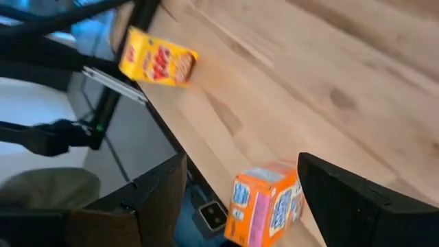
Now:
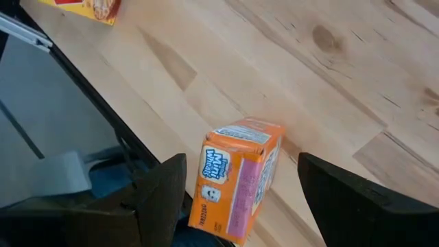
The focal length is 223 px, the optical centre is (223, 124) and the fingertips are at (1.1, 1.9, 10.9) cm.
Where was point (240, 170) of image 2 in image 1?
[256, 199]
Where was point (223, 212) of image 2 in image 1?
[245, 228]
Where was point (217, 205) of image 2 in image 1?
[241, 223]
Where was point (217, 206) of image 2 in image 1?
[241, 224]
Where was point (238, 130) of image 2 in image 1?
[259, 172]
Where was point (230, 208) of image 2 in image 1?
[249, 225]
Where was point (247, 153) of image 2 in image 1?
[260, 188]
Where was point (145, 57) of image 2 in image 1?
[207, 112]
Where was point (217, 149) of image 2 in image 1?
[242, 184]
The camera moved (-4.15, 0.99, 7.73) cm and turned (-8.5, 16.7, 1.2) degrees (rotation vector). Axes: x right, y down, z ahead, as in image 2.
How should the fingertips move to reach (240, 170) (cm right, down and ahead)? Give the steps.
In image 1: (256, 199)
Lens distortion: small
With the camera's turn undone = (256, 199) rotated by (8.5, -16.7, -1.2) degrees = (192, 163)
Shift in x = 192 - 240 = -48 px
Pixels from centre = 192 - 223 = -31 px
Depth = (focal length * move right - pixels from centre * move ahead) / shift = (223 * (-4.15) - (-31) * 7.73) / (-48) = (-925.45 - (-239.63)) / (-48) = -685.82 / (-48) = 14.3 cm
Right of the camera = (x - centre x) * depth / focal length = (240 - 223) * 14.3 / 223 = 1.1 cm
Down from the camera = (y - centre y) * depth / focal length = (170 - 124) * 14.3 / 223 = 2.9 cm
Offset = (right, down, depth) - fingertips = (1.1, 2.9, 14.3) - (1.1, 1.9, 10.9) = (0.0, 1.0, 3.4) cm
Is that point where the fingertips would close? no
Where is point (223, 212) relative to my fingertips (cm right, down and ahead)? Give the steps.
In image 1: (245, 228)
Lens distortion: small
With the camera's turn undone = (245, 228) rotated by (8.5, -16.7, -1.2) degrees = (182, 191)
Shift in x = 182 - 223 = -41 px
Pixels from centre = 182 - 223 = -41 px
Depth = (focal length * move right - pixels from centre * move ahead) / shift = (223 * (-4.15) - (-41) * 7.73) / (-41) = (-925.45 - (-316.93)) / (-41) = -608.52 / (-41) = 14.8 cm
Right of the camera = (x - centre x) * depth / focal length = (223 - 223) * 14.8 / 223 = 0.0 cm
Down from the camera = (y - centre y) * depth / focal length = (212 - 124) * 14.8 / 223 = 5.8 cm
Offset = (right, down, depth) - fingertips = (0.0, 5.8, 14.8) - (1.1, 1.9, 10.9) = (-1.1, 3.9, 3.9) cm
Is that point where the fingertips would close? no
